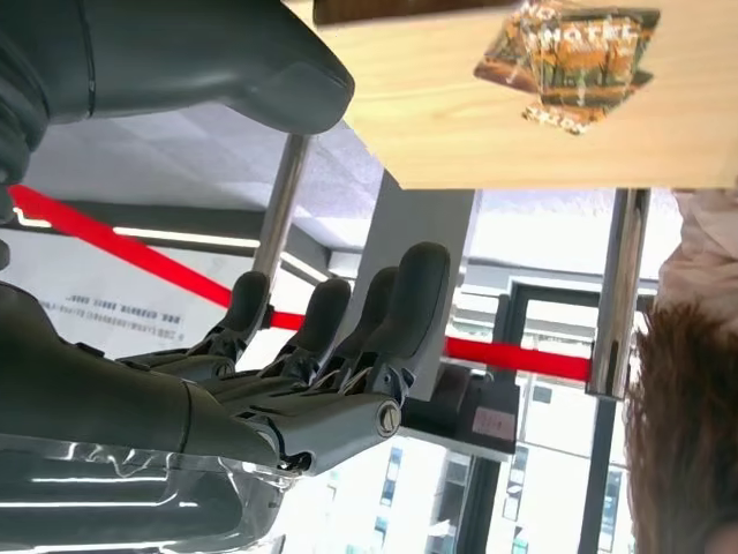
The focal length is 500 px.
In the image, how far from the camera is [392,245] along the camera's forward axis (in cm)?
104.1

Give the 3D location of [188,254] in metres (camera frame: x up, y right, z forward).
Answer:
(0.154, -1.241, 3.353)

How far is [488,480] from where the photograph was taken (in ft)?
11.113

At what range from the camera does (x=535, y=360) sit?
3.422 feet

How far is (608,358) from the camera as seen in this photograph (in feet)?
3.153

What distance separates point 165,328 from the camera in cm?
327.9

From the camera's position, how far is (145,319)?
3.366 metres

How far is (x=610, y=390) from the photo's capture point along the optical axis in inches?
37.55

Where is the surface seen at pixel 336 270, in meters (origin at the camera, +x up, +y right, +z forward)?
(0.046, -0.252, 3.740)

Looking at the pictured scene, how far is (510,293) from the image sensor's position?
3657 millimetres

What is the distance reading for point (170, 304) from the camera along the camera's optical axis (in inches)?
131.11
